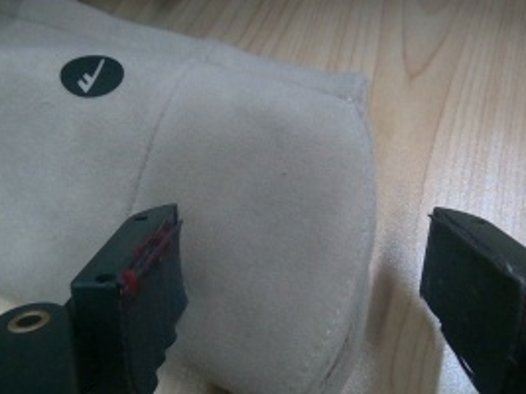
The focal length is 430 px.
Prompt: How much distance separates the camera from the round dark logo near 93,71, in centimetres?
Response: The camera is 11.4 cm from the round dark logo near 93,71.

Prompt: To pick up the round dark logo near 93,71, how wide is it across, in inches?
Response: I'd say 0.7 in.

